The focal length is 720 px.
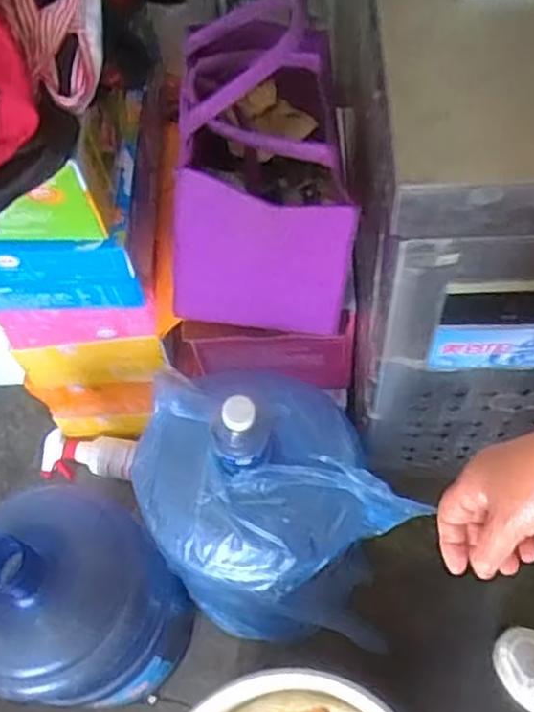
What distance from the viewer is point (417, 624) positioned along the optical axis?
1.076 m

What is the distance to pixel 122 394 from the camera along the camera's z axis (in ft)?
3.609

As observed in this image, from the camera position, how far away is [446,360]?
27.18 inches

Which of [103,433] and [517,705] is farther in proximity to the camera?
[103,433]

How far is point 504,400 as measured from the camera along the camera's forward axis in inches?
30.45

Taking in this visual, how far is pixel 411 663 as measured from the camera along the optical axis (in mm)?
1061

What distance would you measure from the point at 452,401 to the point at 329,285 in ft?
0.664

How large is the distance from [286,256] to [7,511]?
43.6cm

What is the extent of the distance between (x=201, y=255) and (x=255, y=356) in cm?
30.4

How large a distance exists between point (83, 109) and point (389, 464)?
58.0 centimetres

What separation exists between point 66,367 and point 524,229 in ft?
2.274

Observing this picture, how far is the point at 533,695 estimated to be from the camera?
3.197ft

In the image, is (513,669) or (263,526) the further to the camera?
(513,669)

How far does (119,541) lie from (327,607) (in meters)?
0.272

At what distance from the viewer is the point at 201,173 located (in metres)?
0.631

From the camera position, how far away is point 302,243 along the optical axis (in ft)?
2.170

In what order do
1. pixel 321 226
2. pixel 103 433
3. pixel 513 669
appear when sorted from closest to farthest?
pixel 321 226
pixel 513 669
pixel 103 433

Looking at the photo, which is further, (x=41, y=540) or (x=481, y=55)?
(x=41, y=540)

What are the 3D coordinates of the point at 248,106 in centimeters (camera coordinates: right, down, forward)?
(-2.2, -30.2, 88.6)

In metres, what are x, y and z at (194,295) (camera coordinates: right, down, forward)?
(-0.074, -0.062, 0.747)

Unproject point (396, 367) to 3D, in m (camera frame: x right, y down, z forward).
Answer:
(0.129, 0.012, 0.707)

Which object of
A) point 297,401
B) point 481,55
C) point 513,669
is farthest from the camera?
point 513,669

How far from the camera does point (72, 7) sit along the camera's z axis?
0.636m
